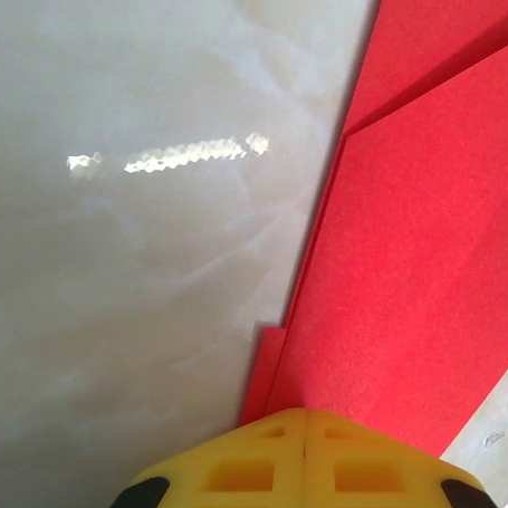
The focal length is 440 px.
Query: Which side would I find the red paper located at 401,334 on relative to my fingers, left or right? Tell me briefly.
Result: Right, I think.
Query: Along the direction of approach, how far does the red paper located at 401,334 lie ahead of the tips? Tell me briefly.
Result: Looks like 2.0 cm.
